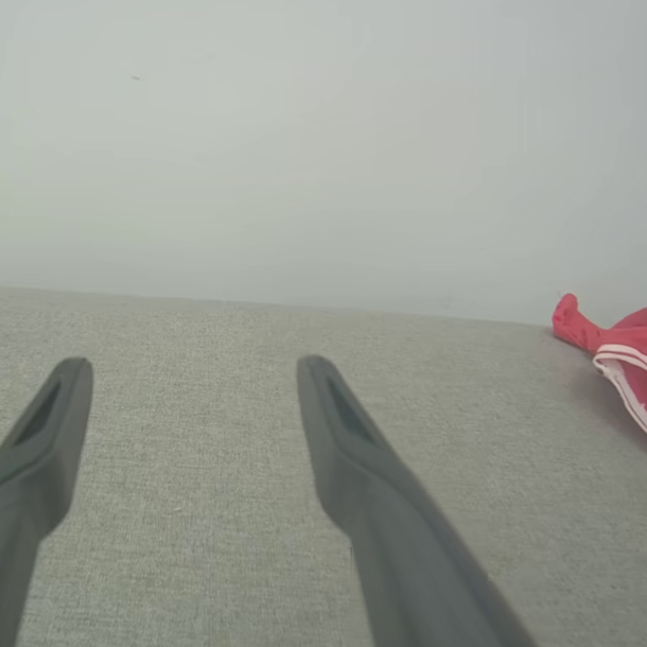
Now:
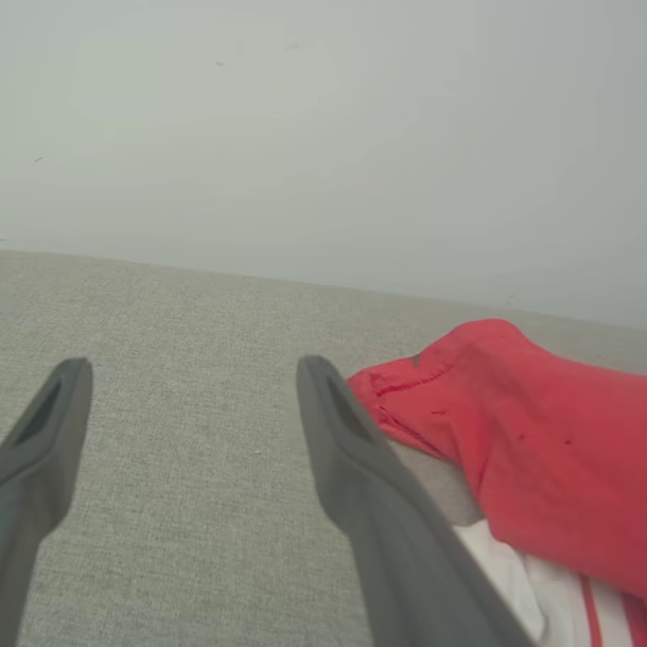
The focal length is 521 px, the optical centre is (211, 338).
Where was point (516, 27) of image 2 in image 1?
[434, 28]
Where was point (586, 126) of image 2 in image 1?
[510, 126]
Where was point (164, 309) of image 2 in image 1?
[85, 343]
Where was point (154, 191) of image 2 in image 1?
[78, 211]
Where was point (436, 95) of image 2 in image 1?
[360, 101]
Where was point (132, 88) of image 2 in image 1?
[45, 104]
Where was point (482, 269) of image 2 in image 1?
[419, 274]
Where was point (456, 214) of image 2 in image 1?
[390, 220]
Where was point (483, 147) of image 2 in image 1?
[411, 152]
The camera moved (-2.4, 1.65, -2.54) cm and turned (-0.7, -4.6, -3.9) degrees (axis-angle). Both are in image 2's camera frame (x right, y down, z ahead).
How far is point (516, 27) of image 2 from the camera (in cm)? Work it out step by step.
In image 1: (434, 28)
Lens distortion: too large to triangulate
Estimated depth ~ 48.5 cm
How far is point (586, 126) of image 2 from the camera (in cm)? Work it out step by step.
In image 1: (510, 126)
Lens distortion: too large to triangulate
Estimated depth ~ 51.8 cm
